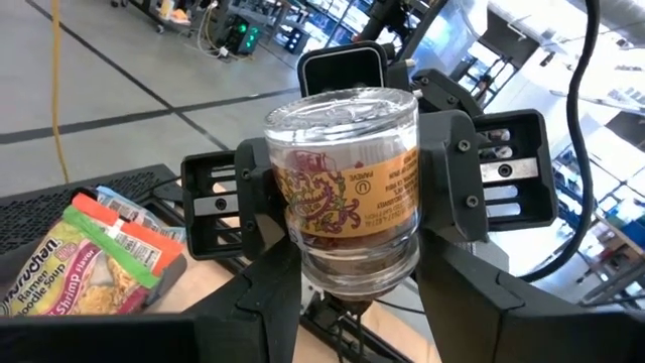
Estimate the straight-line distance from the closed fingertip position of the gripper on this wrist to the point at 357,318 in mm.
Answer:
534

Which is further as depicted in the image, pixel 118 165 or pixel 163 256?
pixel 118 165

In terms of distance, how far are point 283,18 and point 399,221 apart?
5.429 m

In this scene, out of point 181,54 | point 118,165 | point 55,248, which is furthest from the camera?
point 181,54

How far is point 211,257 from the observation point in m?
0.169

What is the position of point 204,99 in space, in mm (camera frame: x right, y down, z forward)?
(-1092, -769, 2933)

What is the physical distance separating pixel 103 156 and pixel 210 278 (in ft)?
5.385

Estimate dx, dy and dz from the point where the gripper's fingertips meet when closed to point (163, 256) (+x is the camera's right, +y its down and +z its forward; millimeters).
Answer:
(-193, 62, 258)

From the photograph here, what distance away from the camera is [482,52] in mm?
4417

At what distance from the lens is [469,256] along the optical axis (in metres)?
0.083

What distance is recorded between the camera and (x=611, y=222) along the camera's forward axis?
3.759 m

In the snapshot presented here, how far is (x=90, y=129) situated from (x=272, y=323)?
7.546 ft

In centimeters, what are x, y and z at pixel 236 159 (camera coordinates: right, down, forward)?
(-4.0, -1.1, 14.8)

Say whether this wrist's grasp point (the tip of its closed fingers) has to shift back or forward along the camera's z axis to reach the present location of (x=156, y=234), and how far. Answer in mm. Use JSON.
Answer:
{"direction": "forward", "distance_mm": 263}

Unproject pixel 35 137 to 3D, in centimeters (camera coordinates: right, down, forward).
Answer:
(-146.0, -23.7, 162.8)

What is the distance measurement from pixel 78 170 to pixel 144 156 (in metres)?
0.384

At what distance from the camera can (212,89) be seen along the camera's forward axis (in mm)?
3173

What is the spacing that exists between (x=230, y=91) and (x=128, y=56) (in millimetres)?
927

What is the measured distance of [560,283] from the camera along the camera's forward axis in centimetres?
385.4

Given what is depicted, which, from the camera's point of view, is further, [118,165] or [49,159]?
[118,165]

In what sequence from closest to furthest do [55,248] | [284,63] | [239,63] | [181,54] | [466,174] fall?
[466,174] < [55,248] < [181,54] < [239,63] < [284,63]

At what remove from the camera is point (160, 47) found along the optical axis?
128.66 inches

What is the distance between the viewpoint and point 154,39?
3344mm

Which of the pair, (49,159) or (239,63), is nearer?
(49,159)

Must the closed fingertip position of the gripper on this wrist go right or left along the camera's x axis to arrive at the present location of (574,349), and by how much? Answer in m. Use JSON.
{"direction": "right", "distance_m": 0.024}

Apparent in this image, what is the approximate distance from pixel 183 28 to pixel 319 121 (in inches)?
169.82

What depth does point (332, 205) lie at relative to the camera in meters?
0.083
